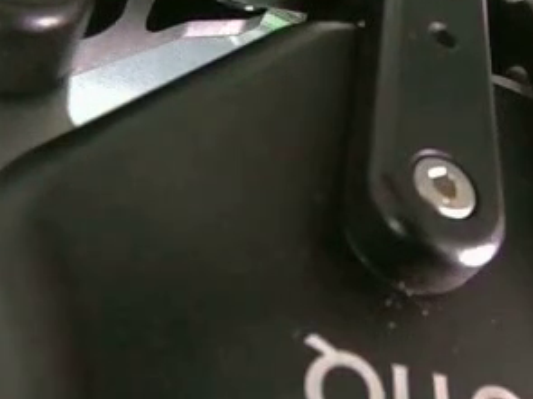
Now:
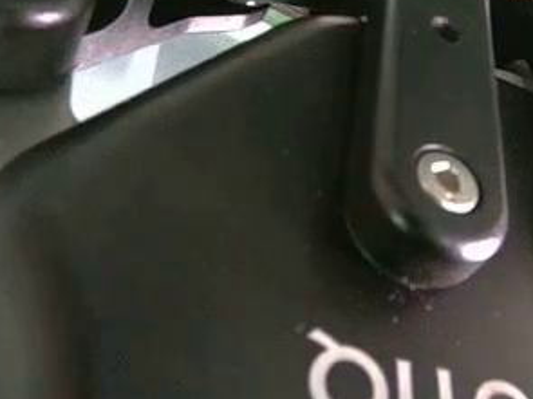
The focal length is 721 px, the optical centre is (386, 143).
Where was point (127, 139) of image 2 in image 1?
on the gripper
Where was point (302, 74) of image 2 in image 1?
on the gripper
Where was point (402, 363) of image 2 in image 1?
moved
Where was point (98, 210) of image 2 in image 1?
on the gripper
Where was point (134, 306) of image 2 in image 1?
on the gripper
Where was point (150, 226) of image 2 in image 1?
on the gripper
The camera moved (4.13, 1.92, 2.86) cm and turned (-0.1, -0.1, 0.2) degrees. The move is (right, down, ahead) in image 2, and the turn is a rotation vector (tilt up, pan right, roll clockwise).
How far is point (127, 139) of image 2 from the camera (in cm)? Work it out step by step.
Match in image 1: it moves with the camera, so can't triangulate
Depth ≈ 6.8 cm
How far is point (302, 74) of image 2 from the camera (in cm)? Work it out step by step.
Match in image 1: it moves with the camera, so can't triangulate
Depth ≈ 8.5 cm
